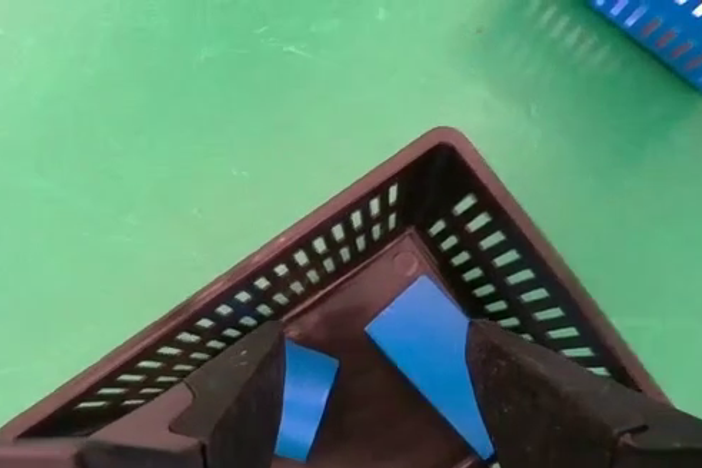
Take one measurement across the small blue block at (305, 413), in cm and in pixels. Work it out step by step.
Actual size ≈ 3.7 cm
Edge pixels: (301, 461), (312, 350)
Apparent size = √((312 − 301)² + (461 − 350)²) = 112 px
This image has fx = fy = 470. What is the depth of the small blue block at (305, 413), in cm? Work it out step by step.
Depth = focal length × actual size / apparent size = 470 × 3.7 / 112 = 15.5 cm
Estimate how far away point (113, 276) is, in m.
0.186
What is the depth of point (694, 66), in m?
0.179
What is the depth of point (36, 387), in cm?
18.1
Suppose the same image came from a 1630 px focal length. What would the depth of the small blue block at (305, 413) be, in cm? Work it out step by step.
Depth = focal length × actual size / apparent size = 1630 × 3.7 / 112 = 53.8 cm
